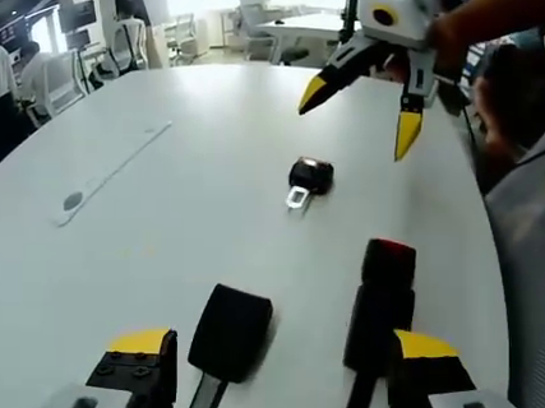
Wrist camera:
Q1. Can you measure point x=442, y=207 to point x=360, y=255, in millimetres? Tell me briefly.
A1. The direct distance between point x=442, y=207 and point x=360, y=255 works out to 149 millimetres.

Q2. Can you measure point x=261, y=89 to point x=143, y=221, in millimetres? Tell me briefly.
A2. The direct distance between point x=261, y=89 and point x=143, y=221 works out to 443 millimetres.

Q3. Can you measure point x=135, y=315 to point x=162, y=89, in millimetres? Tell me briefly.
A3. The direct distance between point x=135, y=315 and point x=162, y=89 works out to 662 millimetres.

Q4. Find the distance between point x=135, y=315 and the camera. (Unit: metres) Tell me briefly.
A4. Looking through the camera, point x=135, y=315 is about 0.22 metres away.

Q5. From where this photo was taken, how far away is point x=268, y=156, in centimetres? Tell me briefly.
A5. From the viewpoint of this photo, point x=268, y=156 is 40 centimetres away.

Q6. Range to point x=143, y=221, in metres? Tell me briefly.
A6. Point x=143, y=221 sits 0.31 metres from the camera.

